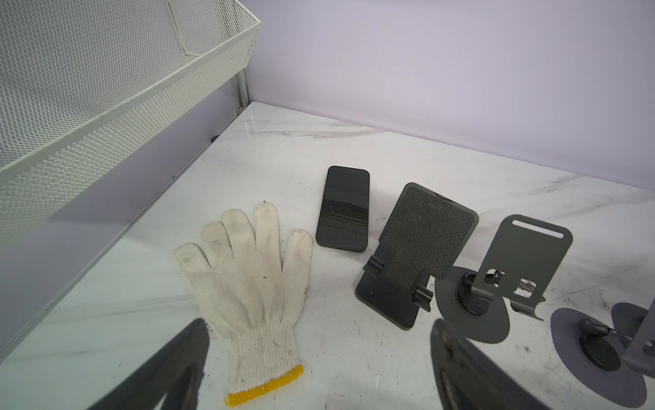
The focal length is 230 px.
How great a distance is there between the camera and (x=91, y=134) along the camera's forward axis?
0.148 metres

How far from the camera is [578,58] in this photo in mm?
362

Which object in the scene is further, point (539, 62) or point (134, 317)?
point (539, 62)

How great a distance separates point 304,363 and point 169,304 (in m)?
0.162

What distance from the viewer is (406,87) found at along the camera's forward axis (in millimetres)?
464

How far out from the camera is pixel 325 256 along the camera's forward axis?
1.002 ft

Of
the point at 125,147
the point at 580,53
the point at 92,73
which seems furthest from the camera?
the point at 580,53

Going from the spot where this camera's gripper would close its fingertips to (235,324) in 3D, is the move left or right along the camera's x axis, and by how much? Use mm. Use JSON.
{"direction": "left", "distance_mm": 90}

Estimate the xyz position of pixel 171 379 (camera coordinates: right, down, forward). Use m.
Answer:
(-0.047, 0.052, 0.072)

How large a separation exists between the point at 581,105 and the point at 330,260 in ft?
1.663

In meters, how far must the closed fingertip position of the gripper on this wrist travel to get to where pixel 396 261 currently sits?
0.163

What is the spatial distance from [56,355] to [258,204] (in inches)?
9.73

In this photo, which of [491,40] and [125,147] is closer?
[125,147]

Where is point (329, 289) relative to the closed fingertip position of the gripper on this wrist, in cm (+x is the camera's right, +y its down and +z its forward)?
(0.7, 4.8, 18.3)

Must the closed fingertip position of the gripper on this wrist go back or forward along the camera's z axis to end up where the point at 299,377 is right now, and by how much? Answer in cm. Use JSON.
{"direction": "forward", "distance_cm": 12.8}

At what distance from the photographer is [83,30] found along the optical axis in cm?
23.1

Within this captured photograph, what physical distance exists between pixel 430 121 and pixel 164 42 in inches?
18.95

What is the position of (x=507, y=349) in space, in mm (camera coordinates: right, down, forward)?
(200, 149, 248)

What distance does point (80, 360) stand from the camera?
0.221 metres

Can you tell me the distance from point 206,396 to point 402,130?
0.532 meters

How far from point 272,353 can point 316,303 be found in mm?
65

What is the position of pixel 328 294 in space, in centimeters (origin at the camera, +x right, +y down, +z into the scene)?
(0.7, 10.3, 27.4)

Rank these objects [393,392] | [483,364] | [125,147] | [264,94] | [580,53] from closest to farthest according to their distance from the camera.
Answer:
[483,364] < [125,147] < [393,392] < [580,53] < [264,94]

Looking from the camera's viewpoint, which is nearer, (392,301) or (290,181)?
(392,301)

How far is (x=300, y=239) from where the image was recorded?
313 millimetres

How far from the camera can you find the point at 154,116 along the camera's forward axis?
0.197m

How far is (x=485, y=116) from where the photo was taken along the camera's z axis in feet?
1.492
